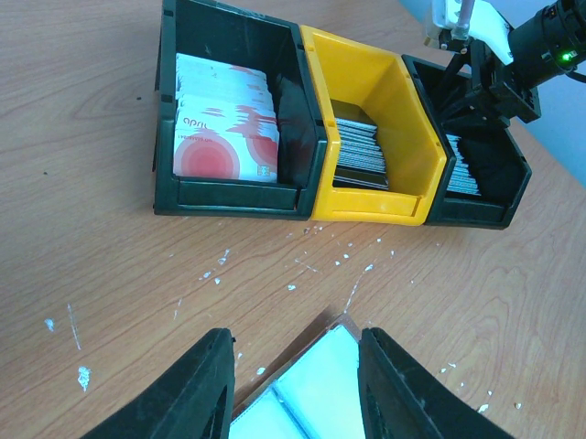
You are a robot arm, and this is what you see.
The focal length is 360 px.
Input: What's the camera's distance to the point at (x=398, y=248)?
Output: Roughly 35 cm.
Input: What's the camera's distance to the point at (x=215, y=361)?
Output: Roughly 8 cm.
Input: What's the camera's distance to the point at (x=197, y=245)?
Output: Roughly 27 cm.
Input: What's the camera's distance to the point at (x=434, y=282)?
Output: Roughly 35 cm.
